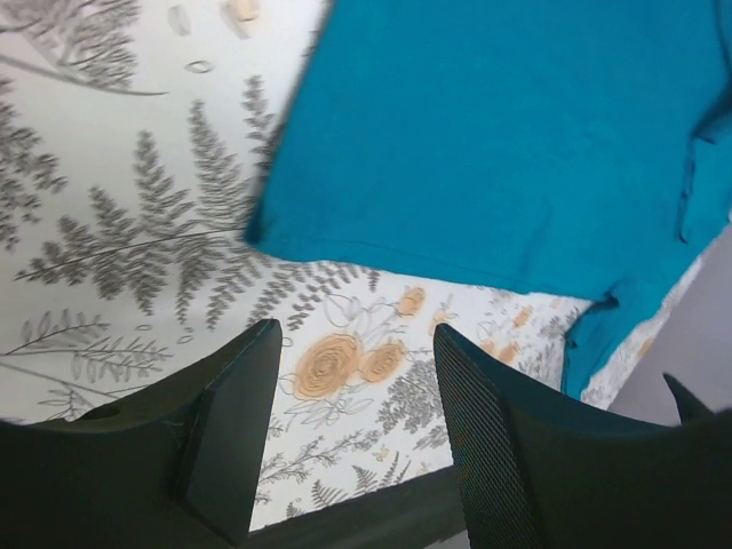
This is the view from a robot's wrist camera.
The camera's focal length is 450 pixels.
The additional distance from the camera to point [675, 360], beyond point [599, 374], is 11.3 cm.
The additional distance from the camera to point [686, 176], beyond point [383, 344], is 15.8 cm.
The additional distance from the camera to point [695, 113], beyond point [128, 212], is 21.9 cm.
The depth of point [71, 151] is 11.8 cm.
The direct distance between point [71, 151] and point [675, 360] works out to 80.7 cm.
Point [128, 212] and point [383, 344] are 15.0 cm apart.
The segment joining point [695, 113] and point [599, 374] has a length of 33.0 cm.
